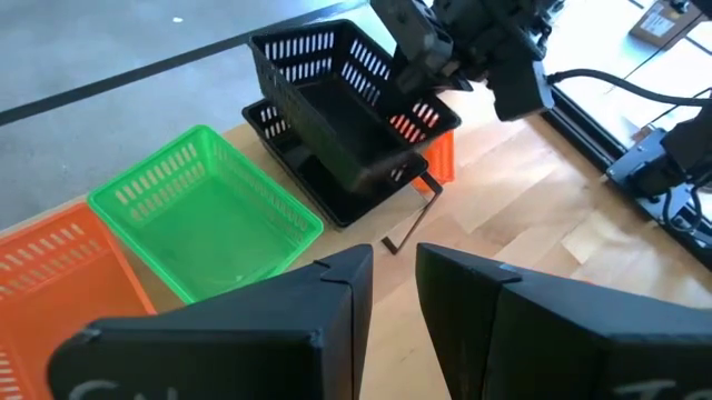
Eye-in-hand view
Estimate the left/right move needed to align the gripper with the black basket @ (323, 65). 5 cm left
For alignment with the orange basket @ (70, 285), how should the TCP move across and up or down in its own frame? 27 cm left and 12 cm down
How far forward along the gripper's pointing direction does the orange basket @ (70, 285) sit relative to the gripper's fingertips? around 17 cm
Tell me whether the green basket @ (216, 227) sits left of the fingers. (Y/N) Y
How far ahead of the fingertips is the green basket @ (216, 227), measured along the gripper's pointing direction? around 22 cm
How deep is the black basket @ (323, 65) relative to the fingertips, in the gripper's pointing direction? around 32 cm
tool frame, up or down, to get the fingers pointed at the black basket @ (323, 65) up
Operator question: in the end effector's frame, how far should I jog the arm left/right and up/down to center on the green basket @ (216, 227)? 15 cm left and 8 cm down
